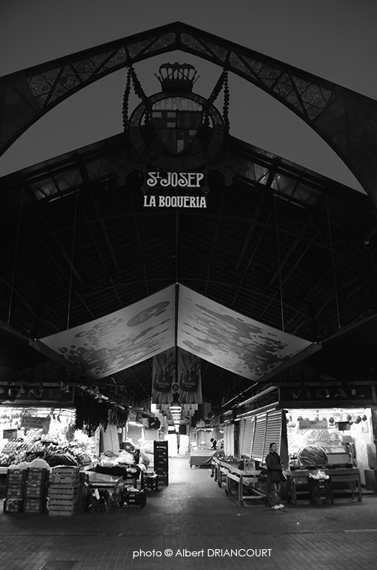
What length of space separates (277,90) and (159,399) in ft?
42.4

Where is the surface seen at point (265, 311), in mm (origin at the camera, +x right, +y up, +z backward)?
(3019, -1058, -16469)

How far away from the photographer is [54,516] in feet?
29.2

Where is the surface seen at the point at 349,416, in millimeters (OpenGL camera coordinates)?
(4908, -3998, -12789)

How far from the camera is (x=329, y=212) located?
9.96 meters

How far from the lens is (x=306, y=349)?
8.11 m

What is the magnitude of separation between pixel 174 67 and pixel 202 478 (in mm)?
16563

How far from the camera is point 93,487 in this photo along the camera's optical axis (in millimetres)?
9805

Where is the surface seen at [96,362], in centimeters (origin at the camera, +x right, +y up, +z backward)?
(-226, -192, -1033)

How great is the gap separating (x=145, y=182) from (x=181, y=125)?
3.74 feet

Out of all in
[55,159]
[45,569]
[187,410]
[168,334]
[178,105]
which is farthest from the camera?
[187,410]

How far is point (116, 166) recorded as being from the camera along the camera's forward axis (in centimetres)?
782

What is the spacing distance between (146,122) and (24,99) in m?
1.95

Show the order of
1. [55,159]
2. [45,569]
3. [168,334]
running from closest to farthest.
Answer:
[45,569], [55,159], [168,334]

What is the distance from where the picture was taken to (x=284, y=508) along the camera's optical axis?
10031 millimetres

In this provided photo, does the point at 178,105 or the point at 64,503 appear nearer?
the point at 178,105

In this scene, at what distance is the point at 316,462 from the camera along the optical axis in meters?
11.6

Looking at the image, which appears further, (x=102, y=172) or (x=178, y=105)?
(x=102, y=172)

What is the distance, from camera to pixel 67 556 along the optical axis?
5.82 m

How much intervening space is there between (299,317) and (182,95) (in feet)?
34.6

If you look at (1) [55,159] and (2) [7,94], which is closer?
(2) [7,94]

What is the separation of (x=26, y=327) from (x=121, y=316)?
7.69 m

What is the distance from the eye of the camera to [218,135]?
22.6 feet
